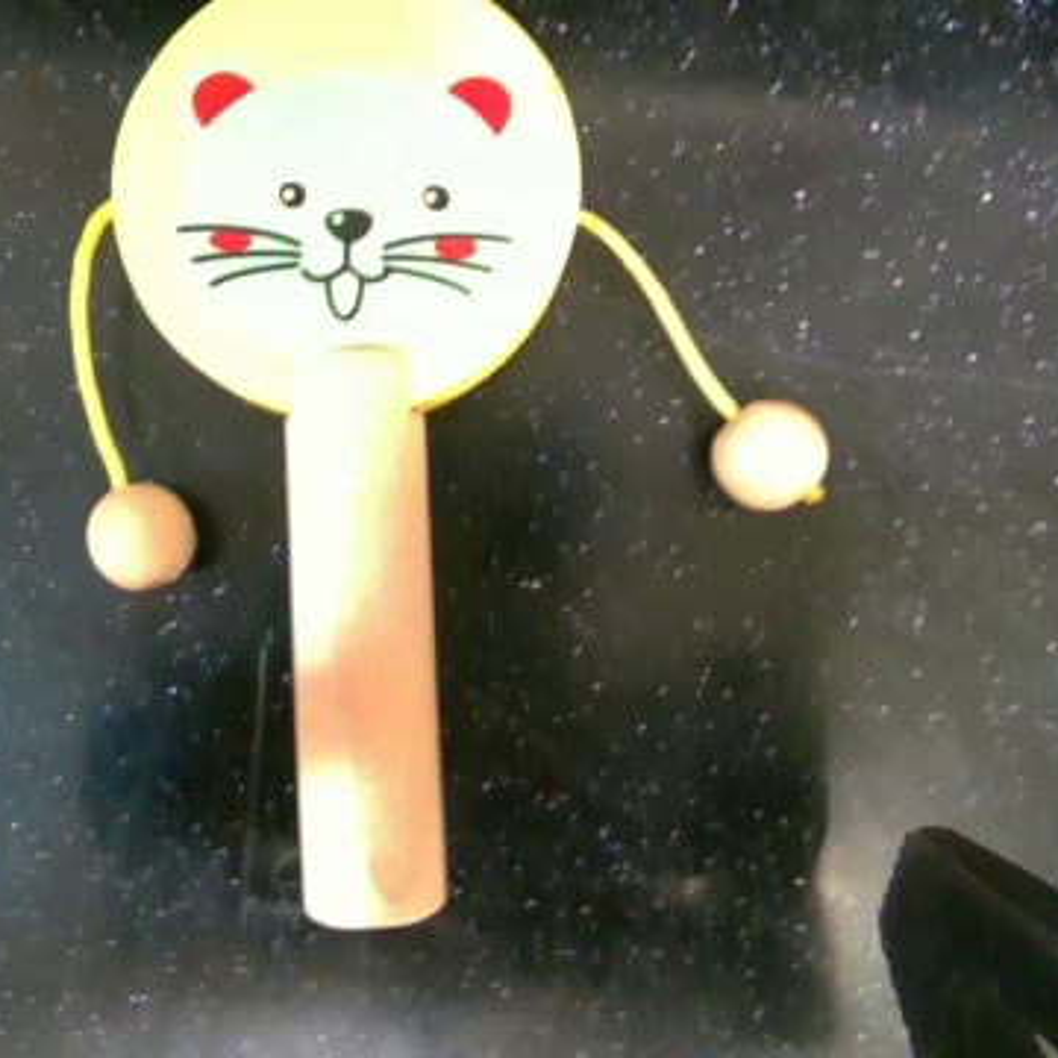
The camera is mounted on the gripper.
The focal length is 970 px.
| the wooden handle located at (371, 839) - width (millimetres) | 14 |
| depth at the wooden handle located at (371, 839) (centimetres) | 9 |
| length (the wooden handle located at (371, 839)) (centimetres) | 6 |
